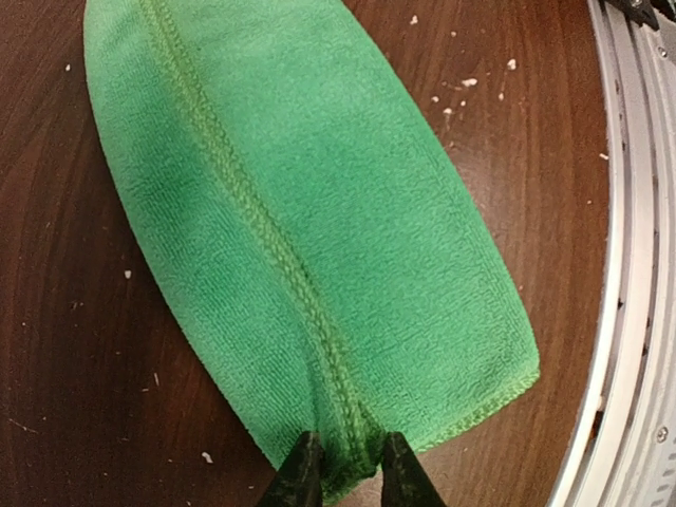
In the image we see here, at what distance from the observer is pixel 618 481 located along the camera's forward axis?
131 mm

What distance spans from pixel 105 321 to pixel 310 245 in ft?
0.267

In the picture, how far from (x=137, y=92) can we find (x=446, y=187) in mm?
119

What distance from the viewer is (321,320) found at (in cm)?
10.7

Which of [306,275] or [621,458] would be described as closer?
[306,275]

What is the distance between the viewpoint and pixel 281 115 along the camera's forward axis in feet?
0.383

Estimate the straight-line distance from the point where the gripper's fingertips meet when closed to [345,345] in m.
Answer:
0.032

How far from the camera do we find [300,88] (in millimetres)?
119

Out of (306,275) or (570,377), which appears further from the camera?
(570,377)

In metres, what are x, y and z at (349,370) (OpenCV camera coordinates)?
(0.001, 0.033, 0.106)

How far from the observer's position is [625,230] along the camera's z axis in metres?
0.145

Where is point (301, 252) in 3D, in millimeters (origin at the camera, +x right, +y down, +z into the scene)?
(-14, -4, 111)

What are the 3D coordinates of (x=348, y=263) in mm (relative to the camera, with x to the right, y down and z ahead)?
(0, 0, 114)

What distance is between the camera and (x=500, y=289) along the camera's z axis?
0.389 feet

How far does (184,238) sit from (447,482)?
0.133 m

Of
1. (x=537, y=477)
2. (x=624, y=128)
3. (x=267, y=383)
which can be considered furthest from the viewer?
(x=624, y=128)

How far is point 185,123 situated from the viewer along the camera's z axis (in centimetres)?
10.6

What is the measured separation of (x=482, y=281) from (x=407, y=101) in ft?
0.236

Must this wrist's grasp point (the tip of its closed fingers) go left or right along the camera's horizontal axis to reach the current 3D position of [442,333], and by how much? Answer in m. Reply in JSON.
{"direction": "right", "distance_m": 0.031}

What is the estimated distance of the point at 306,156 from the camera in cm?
11.6

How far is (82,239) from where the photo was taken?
0.110m

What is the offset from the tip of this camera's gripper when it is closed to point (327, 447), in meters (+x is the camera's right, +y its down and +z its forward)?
(-0.007, 0.002, 0.003)

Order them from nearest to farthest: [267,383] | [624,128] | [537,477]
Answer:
1. [267,383]
2. [537,477]
3. [624,128]

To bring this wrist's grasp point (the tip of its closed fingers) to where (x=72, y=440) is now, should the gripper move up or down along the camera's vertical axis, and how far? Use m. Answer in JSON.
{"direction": "down", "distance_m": 0.018}

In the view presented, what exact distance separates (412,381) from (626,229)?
0.141m

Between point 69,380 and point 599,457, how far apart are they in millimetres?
244

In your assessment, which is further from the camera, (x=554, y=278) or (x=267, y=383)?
(x=554, y=278)
